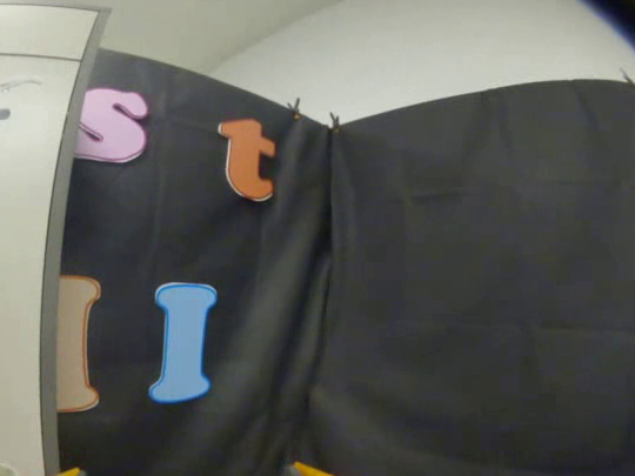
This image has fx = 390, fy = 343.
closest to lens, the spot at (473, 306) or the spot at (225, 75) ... spot at (473, 306)
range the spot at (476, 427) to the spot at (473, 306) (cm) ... 31
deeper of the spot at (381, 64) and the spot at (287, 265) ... spot at (381, 64)
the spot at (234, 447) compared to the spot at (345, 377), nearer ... spot at (234, 447)
